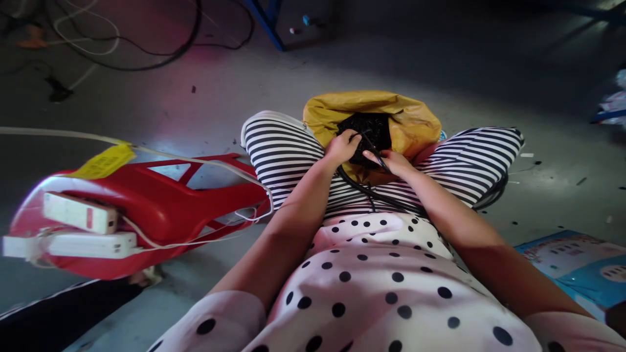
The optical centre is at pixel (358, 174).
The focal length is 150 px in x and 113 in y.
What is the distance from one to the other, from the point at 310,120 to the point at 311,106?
5.4 cm

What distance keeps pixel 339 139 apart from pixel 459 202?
307 mm

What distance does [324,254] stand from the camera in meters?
0.202

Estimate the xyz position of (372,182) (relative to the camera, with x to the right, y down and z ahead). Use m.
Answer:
(0.056, 0.043, 0.608)

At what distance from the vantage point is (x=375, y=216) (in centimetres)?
28.2

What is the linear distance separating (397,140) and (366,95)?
228 millimetres

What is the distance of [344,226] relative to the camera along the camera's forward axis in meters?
0.271

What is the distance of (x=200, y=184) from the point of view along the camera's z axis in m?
0.830

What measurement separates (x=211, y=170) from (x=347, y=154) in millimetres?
881

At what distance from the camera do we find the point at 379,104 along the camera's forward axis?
56.0 centimetres

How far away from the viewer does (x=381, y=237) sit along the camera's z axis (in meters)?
0.249

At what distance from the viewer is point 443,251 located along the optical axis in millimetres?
263

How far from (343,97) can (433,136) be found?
13.78 inches

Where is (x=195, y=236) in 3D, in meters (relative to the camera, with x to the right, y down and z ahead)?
(-0.456, 0.229, 0.433)

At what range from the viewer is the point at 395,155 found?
0.388m

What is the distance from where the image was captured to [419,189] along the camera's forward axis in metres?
0.338

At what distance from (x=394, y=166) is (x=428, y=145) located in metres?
0.268

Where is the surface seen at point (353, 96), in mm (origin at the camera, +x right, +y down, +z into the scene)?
(-14, -342, 514)
